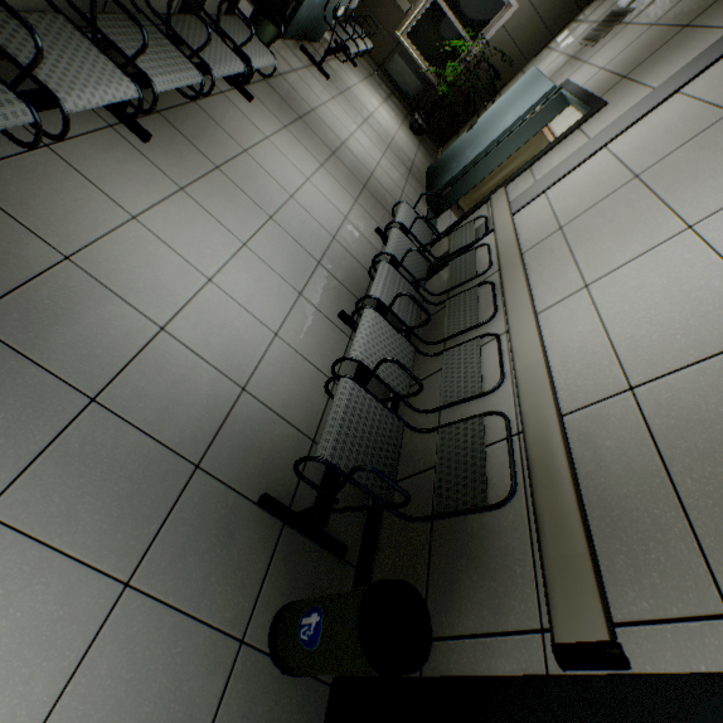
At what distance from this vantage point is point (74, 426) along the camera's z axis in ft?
4.92

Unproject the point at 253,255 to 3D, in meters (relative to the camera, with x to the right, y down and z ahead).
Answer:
(-0.74, -0.73, 2.73)

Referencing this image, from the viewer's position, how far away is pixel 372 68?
8.13 m

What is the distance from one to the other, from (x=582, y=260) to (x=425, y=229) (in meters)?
1.89

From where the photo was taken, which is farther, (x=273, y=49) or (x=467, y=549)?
(x=273, y=49)

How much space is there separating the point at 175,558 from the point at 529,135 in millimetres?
5988

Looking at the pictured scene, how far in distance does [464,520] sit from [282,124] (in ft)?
13.2

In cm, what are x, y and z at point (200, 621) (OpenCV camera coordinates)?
(-60, 97, 149)

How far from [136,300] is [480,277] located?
2.48 m

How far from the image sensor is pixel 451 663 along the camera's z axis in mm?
1437

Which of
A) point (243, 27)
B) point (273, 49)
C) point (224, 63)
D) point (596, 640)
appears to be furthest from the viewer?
point (273, 49)

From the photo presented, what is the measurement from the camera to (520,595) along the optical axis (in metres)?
1.42

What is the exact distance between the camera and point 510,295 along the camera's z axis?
8.71 ft

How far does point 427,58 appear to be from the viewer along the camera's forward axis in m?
8.00

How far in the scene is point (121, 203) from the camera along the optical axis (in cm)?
215

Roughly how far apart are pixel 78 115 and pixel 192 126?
2.81 ft

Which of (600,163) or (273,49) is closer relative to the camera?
(600,163)

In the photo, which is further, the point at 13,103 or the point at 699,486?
the point at 13,103

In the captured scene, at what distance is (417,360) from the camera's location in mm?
3140

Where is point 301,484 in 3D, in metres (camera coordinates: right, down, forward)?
(-0.32, 0.64, 2.10)

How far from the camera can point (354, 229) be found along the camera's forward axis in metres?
4.01

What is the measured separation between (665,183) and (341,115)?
4.39 metres

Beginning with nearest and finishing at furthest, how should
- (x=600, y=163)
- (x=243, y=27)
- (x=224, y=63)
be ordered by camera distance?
(x=224, y=63), (x=600, y=163), (x=243, y=27)
